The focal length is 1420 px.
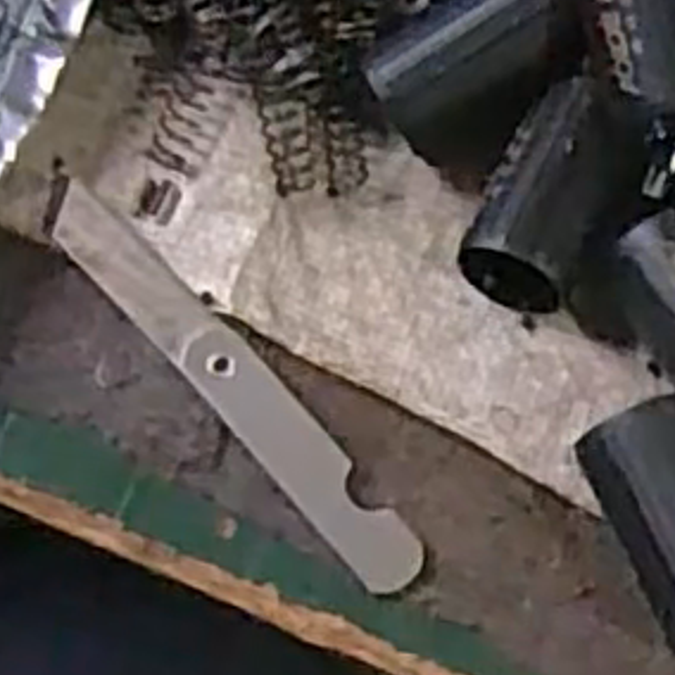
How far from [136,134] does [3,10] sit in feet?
0.173

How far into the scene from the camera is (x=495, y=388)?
401 mm

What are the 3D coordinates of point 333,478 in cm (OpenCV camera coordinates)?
(-0.1, 3.9, 38.9)

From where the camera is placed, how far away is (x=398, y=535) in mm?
383

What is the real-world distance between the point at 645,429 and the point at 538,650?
65mm

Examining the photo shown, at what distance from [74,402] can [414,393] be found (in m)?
0.096

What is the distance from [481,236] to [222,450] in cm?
9.2

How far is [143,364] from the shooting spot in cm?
40.2

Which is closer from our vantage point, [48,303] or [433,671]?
[433,671]

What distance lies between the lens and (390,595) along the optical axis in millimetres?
380

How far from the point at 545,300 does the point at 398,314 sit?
42 mm

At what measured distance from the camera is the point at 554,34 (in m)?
0.397

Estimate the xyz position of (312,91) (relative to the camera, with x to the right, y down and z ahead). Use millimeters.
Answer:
(-7, -73, 426)

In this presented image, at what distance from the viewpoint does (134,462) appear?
1.302 feet

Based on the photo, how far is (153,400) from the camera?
15.73 inches

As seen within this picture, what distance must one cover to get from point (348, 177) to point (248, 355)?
0.066 m

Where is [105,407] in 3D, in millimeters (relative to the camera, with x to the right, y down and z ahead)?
(-65, 20, 401)

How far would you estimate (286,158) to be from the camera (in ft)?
1.389

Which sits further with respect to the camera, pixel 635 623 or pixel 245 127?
pixel 245 127

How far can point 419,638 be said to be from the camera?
0.376 m
